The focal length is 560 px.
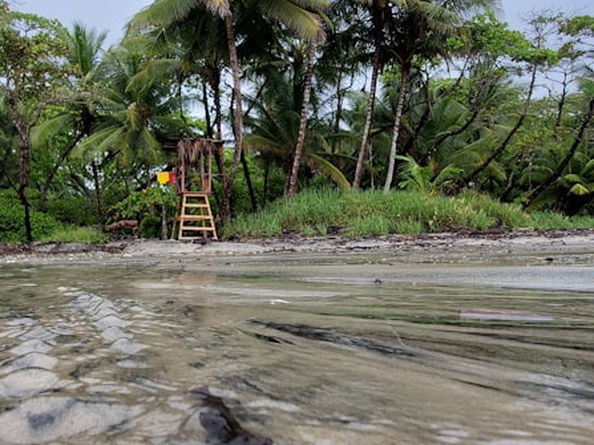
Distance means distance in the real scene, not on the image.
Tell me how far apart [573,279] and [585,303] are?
1.16 m

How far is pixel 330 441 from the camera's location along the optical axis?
83 cm

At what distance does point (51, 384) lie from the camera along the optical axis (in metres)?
1.15

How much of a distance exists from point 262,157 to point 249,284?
51.8 feet

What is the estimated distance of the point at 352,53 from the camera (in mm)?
17236

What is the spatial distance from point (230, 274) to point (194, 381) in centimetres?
376

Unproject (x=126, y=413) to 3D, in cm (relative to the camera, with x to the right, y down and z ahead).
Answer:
(-31, 35, 96)

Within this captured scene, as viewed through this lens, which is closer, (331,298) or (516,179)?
(331,298)

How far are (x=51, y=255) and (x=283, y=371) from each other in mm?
9565

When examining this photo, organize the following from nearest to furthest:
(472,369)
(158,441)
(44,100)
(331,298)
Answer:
(158,441), (472,369), (331,298), (44,100)

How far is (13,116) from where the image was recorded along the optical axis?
48.5 ft

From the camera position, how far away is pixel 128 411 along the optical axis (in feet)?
3.19

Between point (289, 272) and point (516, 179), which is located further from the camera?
point (516, 179)

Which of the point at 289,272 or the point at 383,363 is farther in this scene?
the point at 289,272

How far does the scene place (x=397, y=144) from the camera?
1934cm

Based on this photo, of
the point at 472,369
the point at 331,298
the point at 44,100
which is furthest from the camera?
the point at 44,100

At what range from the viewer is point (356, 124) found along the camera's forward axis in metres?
20.3

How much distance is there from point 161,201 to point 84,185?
926cm

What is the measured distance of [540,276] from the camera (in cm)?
363

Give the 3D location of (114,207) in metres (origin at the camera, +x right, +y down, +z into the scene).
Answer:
(-5.65, -0.42, 16.72)

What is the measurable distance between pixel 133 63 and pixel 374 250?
1108cm

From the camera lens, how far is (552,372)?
1234mm

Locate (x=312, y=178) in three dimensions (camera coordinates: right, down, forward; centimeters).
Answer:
(38, -134, 1823)
